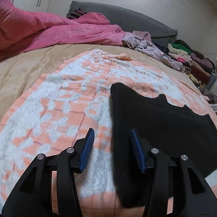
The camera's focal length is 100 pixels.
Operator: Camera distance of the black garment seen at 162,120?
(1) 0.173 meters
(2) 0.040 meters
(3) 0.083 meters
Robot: 1
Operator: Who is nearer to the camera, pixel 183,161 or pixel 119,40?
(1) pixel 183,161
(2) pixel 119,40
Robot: 1
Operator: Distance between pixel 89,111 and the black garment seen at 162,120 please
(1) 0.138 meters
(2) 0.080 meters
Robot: 1
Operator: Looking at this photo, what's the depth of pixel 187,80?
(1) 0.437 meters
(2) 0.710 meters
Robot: 2
